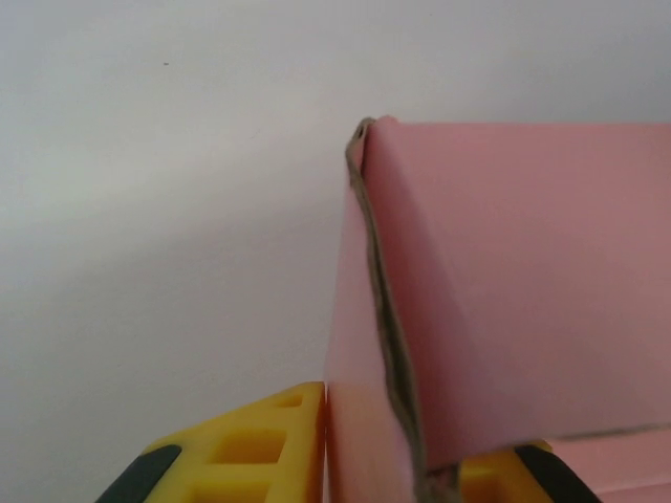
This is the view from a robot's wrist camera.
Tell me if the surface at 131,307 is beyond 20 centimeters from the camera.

No

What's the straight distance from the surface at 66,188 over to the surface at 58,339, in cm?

Roughly 6.5 centimeters

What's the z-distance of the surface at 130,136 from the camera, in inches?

Roughly 7.1 inches

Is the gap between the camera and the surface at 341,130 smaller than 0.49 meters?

Yes

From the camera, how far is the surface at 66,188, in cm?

Roughly 16.1 centimeters

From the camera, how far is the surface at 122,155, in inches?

Roughly 6.8 inches

